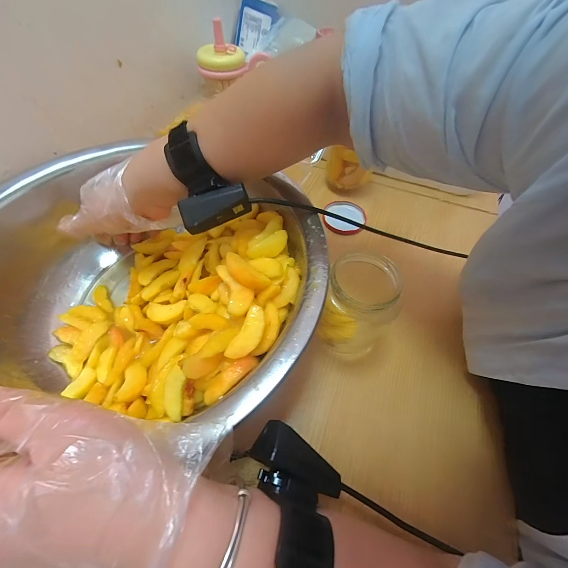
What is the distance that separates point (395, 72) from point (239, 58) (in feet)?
1.60

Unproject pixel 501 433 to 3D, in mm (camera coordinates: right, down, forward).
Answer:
(229, 157, 285)

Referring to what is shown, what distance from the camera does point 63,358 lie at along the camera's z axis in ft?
1.00

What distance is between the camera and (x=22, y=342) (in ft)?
0.96

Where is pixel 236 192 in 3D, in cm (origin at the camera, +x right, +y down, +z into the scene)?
(-4.7, -9.1, 27.1)

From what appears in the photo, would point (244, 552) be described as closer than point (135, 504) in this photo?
No

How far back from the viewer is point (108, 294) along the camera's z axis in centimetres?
36.3

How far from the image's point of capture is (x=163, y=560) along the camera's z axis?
0.12m

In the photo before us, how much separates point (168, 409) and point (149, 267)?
20.4cm

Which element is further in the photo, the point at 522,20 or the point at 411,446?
the point at 411,446

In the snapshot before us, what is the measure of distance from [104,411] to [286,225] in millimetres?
252

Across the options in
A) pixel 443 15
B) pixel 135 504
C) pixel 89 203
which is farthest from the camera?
pixel 89 203

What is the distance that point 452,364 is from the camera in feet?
1.06

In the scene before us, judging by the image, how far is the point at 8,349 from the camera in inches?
10.84

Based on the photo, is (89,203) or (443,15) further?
(89,203)

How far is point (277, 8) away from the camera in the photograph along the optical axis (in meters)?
0.66

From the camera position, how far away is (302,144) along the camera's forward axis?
27.3 centimetres

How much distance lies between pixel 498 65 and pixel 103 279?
451 millimetres

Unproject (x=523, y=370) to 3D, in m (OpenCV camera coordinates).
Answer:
(0.213, 0.076, 0.241)

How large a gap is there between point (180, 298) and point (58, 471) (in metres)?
0.21

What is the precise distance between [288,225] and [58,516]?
29.0 cm

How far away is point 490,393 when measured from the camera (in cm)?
30.4

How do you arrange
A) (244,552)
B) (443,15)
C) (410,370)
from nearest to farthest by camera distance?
(244,552) → (443,15) → (410,370)
